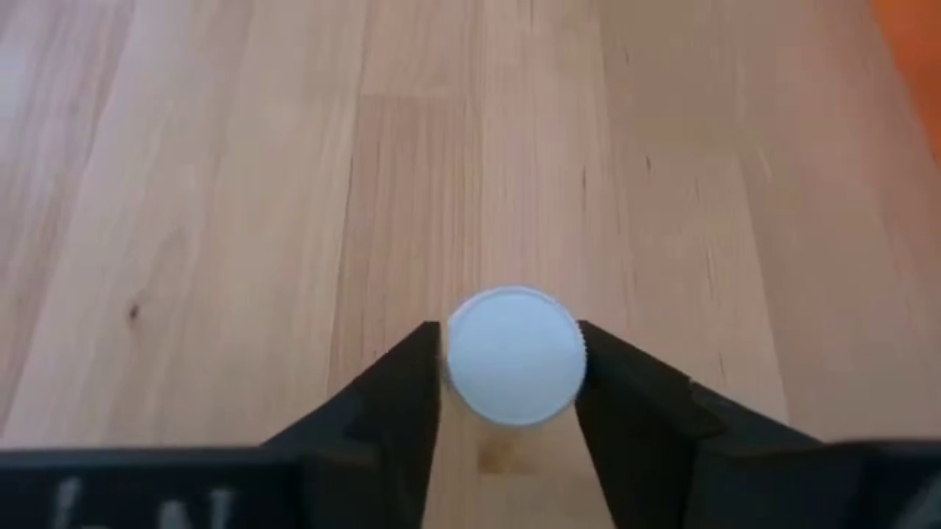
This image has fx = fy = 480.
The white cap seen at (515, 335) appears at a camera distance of 9 centimetres.
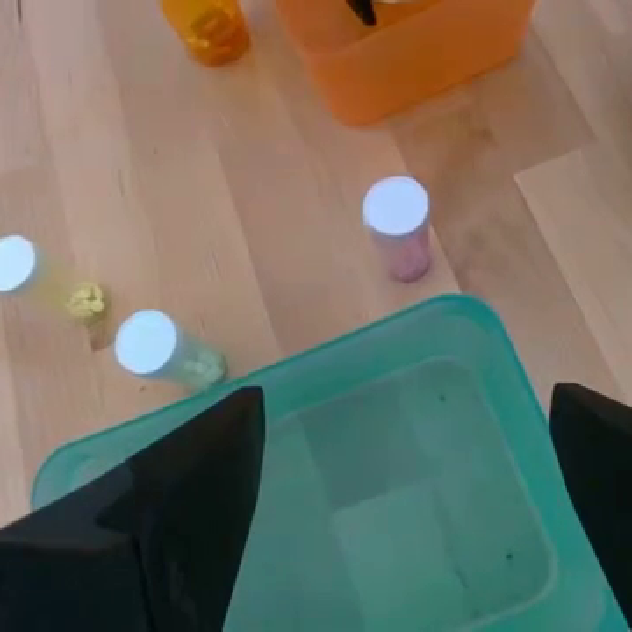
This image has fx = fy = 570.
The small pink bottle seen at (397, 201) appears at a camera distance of 23 centimetres.
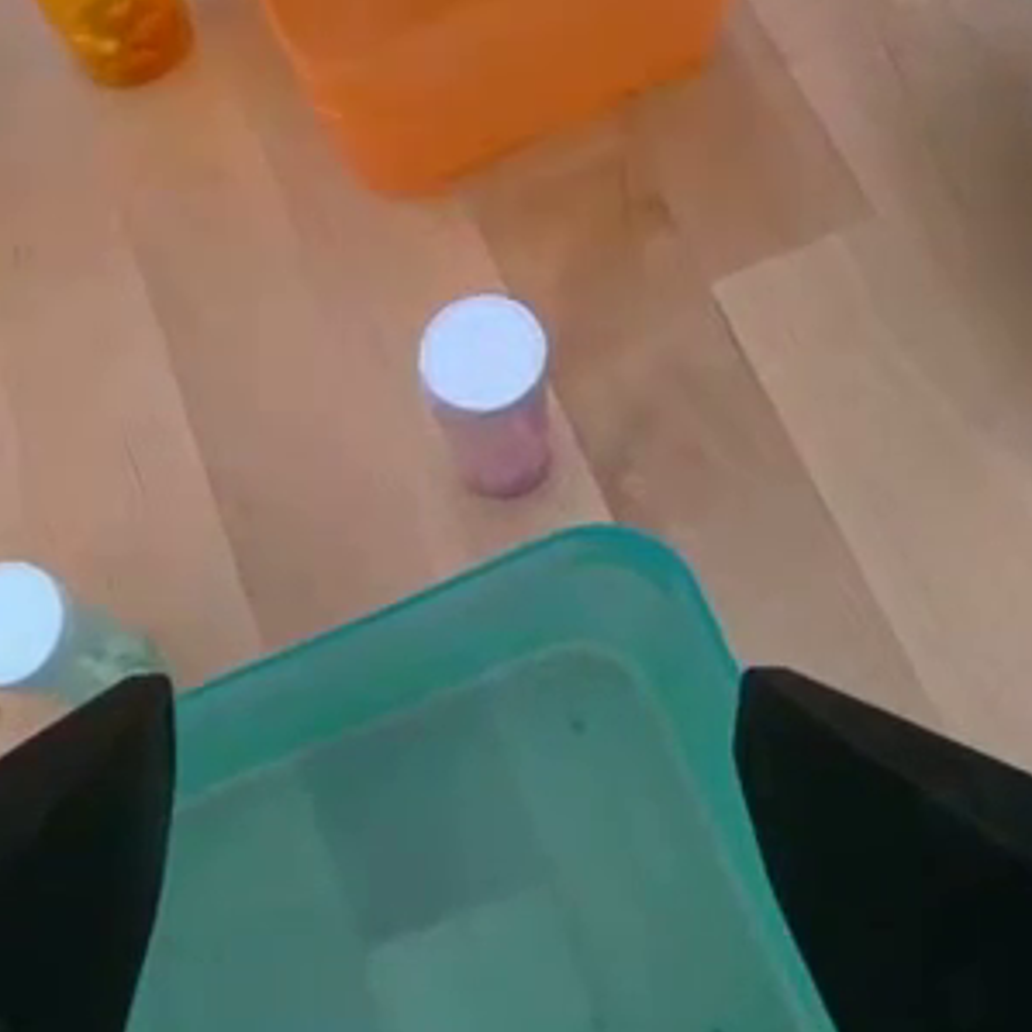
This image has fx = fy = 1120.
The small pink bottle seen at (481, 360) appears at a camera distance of 23 centimetres.
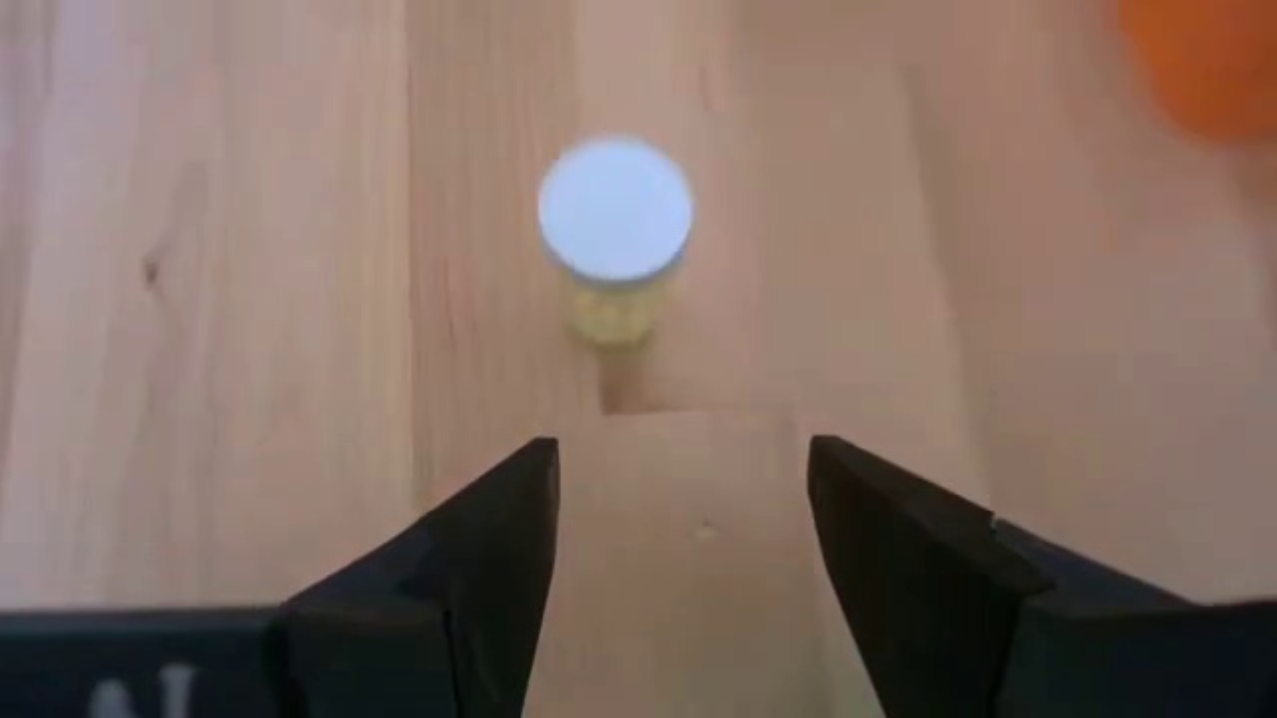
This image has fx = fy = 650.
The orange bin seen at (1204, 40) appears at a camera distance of 17 centimetres.
